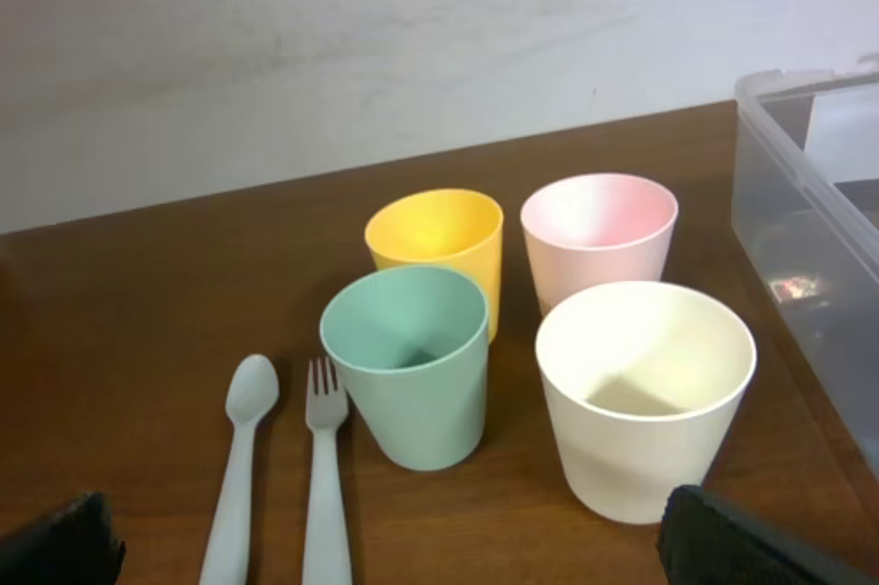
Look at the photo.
How much further along its pointing direction must the tool tip go to reach the level of the spoon (mm)? Roughly is fine. Number only.
=> 230
My fingers vs the spoon: how far apart, left to right (mm)? Roughly is fine. Number only. Positive means right.
=> -87
